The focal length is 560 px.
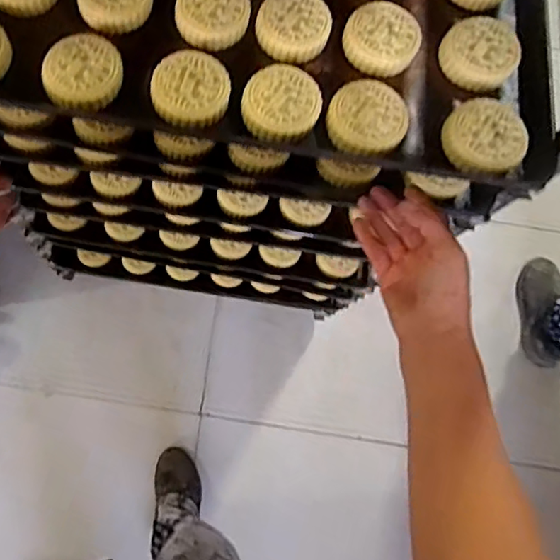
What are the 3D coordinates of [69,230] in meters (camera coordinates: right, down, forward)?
(-0.357, -0.084, 0.903)

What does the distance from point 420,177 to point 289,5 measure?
0.745ft

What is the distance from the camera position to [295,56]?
0.530m

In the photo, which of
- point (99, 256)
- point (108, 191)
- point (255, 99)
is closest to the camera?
point (255, 99)

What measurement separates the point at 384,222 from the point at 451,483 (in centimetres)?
23.8

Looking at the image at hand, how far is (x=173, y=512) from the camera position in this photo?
1196mm

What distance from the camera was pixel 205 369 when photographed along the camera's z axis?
1.360m

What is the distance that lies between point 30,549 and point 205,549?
692 millimetres

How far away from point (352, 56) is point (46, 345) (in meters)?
1.048

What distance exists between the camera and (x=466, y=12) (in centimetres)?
57.7

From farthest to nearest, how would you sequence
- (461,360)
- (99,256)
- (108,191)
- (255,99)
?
1. (99,256)
2. (108,191)
3. (255,99)
4. (461,360)

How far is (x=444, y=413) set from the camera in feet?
1.420

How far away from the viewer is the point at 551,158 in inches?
20.91

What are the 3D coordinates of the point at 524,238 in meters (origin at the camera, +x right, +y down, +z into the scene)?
(0.711, -0.132, 1.761)

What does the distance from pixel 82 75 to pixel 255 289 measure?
71.6 centimetres

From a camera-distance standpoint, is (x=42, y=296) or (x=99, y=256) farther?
(x=42, y=296)

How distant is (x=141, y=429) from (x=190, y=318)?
281 millimetres

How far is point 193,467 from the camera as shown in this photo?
1.309m

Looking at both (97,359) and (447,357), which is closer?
(447,357)

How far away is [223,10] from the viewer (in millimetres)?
512

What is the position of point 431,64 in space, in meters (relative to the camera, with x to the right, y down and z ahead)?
(0.149, -0.217, 0.563)

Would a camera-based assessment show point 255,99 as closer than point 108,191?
Yes

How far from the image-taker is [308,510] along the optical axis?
1.336 meters
